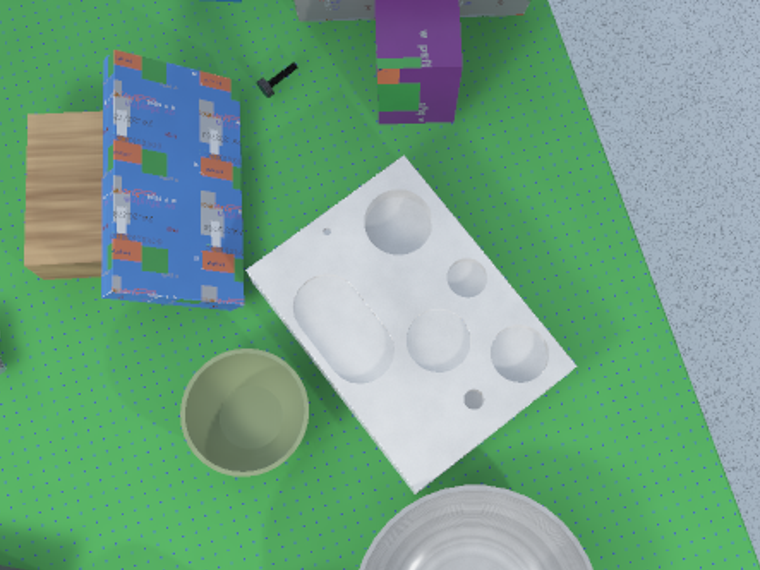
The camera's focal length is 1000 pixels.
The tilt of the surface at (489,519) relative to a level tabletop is 44°.
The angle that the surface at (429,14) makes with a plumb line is 90°.
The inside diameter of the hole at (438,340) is 4 cm.
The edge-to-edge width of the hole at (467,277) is 3 cm.
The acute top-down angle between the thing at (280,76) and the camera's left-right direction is 40°.
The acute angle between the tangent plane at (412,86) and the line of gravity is 0°.
